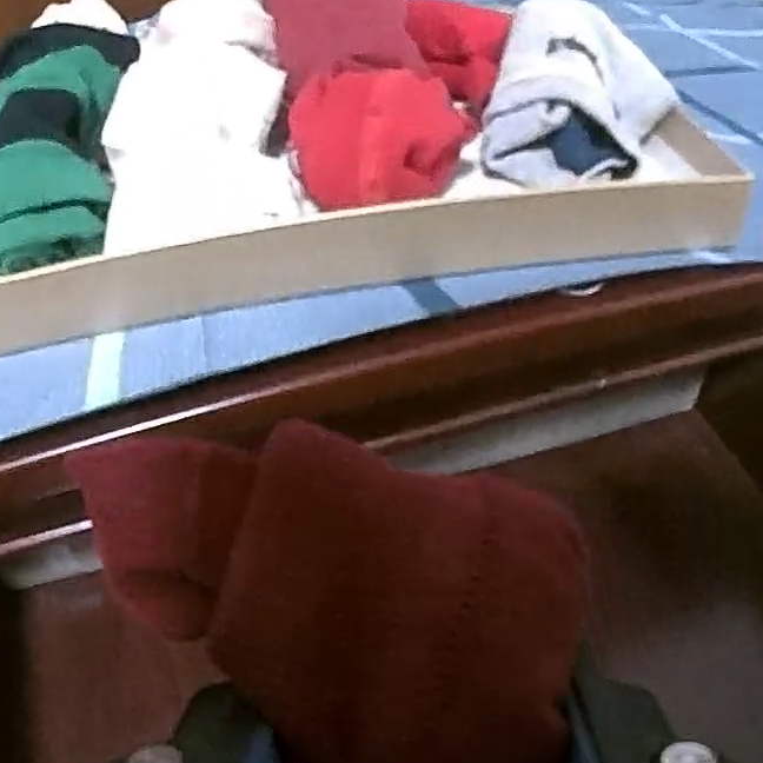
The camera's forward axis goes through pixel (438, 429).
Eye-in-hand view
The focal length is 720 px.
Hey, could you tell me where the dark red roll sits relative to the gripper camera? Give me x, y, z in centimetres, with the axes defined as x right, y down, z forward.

(-0.5, 2.1, 9.1)

